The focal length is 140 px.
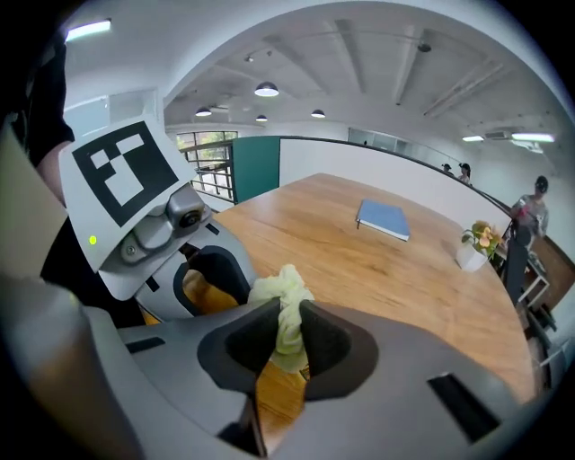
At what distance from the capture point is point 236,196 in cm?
163.7

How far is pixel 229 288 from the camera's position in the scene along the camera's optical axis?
0.139 m

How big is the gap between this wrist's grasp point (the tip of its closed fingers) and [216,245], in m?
0.078

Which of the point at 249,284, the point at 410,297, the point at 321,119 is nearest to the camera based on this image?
the point at 249,284

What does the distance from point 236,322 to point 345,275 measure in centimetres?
18.3

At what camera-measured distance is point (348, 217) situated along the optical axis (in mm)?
361

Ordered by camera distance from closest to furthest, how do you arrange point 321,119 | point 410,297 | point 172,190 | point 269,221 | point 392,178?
point 172,190
point 410,297
point 269,221
point 392,178
point 321,119

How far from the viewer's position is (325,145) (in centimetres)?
78.2

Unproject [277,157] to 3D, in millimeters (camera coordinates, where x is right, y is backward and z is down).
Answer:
(-107, -1041, -629)

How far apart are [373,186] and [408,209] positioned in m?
0.309

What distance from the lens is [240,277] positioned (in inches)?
5.08

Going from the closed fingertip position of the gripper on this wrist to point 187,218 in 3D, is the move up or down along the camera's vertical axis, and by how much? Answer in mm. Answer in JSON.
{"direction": "up", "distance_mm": 64}

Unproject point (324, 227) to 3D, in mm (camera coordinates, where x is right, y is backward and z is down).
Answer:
(81, -310, -13)

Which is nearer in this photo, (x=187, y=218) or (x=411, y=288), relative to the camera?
(x=187, y=218)

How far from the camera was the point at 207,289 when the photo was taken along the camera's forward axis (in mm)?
170

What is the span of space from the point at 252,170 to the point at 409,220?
1327 mm

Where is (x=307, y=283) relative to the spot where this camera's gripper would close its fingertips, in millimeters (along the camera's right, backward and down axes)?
(32, -80, 19)

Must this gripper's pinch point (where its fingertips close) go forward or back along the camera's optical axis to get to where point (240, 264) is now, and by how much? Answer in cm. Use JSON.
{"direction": "forward", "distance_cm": 2.8}

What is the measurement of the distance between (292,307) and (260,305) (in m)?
0.026

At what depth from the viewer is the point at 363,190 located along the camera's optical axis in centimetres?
63.6

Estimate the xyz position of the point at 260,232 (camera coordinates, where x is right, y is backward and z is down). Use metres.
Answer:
(-0.062, -0.277, -0.002)

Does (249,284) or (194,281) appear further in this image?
(194,281)

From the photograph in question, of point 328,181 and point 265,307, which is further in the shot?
point 328,181

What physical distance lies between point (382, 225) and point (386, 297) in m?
0.225

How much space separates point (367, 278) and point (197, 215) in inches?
9.46

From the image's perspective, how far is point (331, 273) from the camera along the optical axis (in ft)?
0.666

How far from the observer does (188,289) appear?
16.4cm
